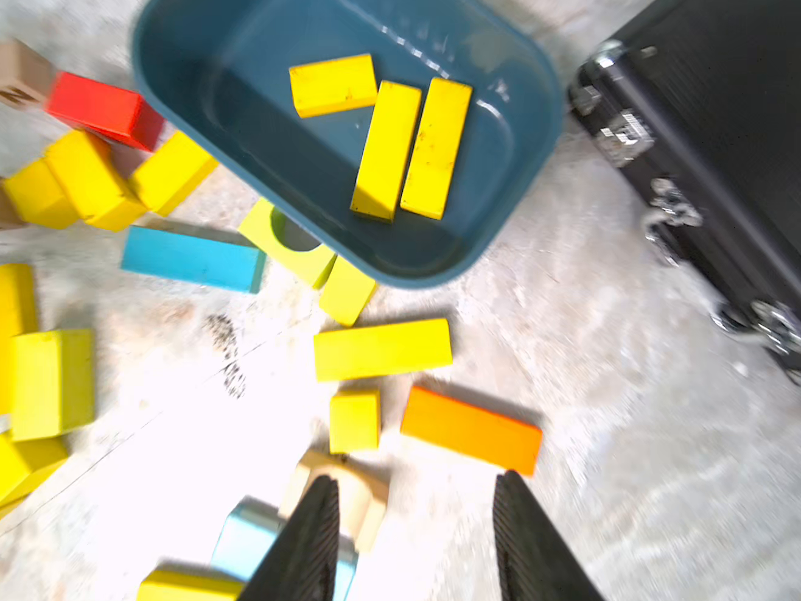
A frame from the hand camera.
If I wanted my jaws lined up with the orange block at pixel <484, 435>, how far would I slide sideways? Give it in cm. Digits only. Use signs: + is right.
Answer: 5.2
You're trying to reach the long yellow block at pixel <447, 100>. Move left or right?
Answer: right
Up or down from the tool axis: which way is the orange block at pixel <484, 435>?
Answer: down
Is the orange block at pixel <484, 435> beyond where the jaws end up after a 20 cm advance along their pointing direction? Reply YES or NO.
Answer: NO.
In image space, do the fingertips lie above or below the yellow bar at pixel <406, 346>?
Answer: Below.
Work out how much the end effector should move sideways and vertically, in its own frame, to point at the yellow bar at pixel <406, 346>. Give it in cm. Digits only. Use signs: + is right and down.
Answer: (0.1, 8.1)
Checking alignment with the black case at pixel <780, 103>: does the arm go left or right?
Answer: right
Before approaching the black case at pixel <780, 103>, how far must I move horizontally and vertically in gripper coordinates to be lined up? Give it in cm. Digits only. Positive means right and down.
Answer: (23.5, -5.6)
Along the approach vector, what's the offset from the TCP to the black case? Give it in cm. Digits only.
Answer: 21.1
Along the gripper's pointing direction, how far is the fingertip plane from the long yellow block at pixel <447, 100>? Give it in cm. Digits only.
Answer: 24.3
